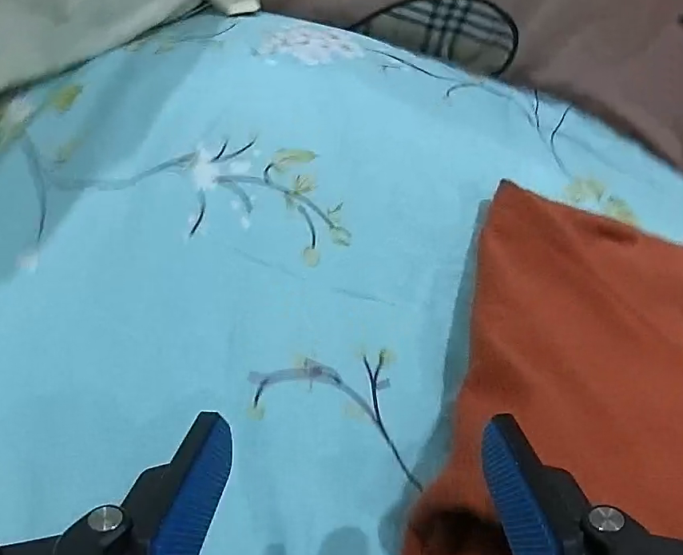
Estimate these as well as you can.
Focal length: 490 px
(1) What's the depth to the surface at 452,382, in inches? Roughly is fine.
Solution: The z-distance from the camera to the surface at 452,382 is 8 inches.
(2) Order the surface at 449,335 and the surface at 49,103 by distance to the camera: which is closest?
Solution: Looking at the surface at 449,335 and the surface at 49,103, what sits nearer the lens is the surface at 449,335.
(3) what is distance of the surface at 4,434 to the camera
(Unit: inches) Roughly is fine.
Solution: Judging by eye, the surface at 4,434 is 5 inches from the camera.
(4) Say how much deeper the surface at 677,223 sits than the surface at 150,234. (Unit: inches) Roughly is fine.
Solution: From the viewpoint, the surface at 677,223 is farther than the surface at 150,234 by approximately 5 inches.
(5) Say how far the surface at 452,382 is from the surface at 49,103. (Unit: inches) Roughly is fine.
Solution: The 3D distance between the surface at 452,382 and the surface at 49,103 comes to 11 inches.
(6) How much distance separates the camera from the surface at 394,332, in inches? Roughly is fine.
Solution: Measured from the camera, the surface at 394,332 is 8 inches away.
